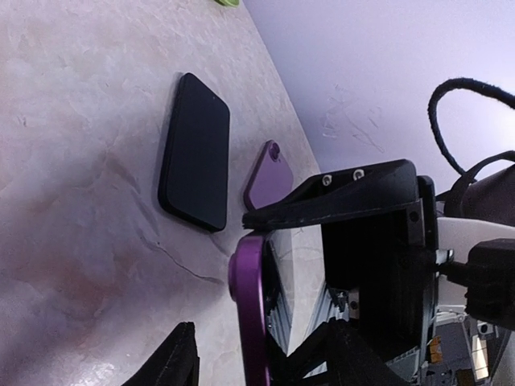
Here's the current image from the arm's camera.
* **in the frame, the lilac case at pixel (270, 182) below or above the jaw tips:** above
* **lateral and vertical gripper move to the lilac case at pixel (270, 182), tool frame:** right by 15 millimetres, down by 57 millimetres
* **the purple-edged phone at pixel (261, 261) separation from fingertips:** 33 millimetres
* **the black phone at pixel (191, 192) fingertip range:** 143 millimetres
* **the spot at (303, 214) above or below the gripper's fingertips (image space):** above
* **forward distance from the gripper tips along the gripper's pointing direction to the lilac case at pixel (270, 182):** 261 millimetres
